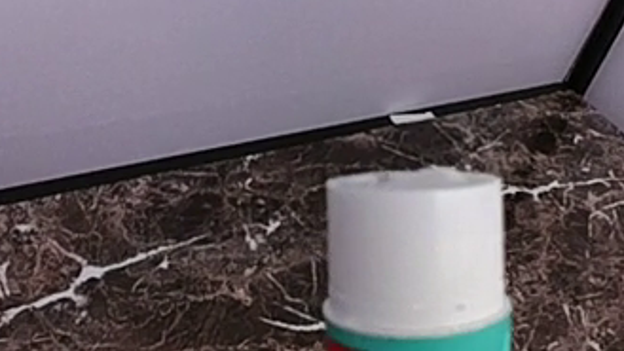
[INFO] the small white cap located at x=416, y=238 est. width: 2.0 cm.
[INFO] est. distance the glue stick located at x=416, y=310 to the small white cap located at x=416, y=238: 0.8 cm.
